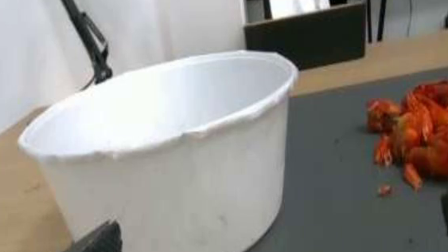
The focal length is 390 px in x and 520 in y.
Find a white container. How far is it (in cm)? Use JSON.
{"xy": [171, 160], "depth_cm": 24.7}
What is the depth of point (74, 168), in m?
0.251
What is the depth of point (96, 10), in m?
0.842
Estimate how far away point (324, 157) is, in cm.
43.3
